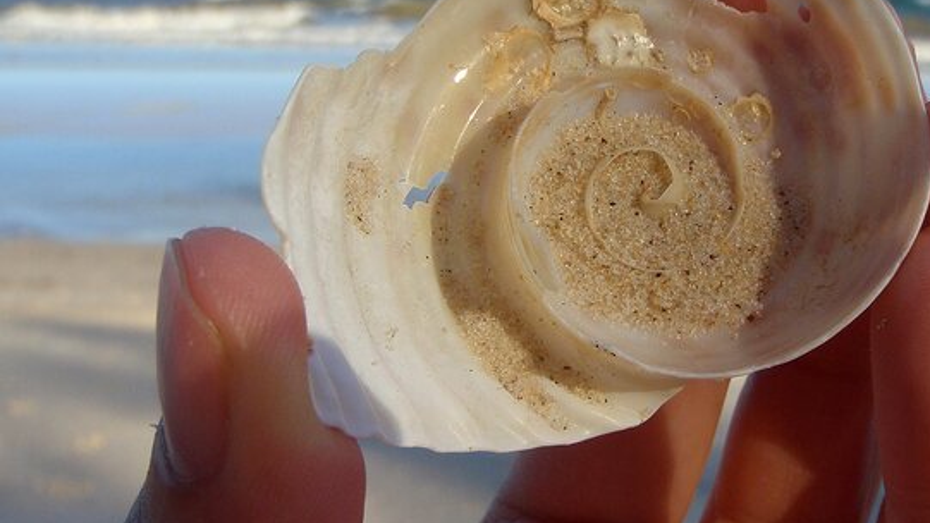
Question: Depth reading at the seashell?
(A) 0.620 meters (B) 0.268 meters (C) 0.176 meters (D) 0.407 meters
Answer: C

